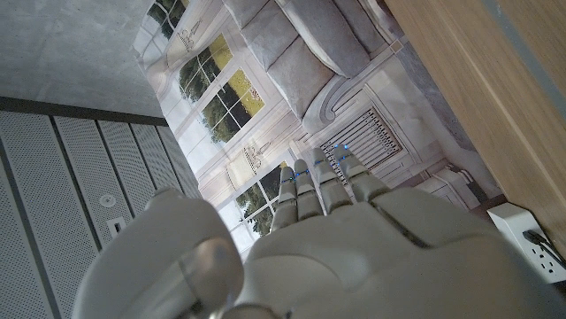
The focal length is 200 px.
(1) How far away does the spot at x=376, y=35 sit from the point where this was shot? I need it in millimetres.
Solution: 555 mm
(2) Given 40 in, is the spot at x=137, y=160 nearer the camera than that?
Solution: No
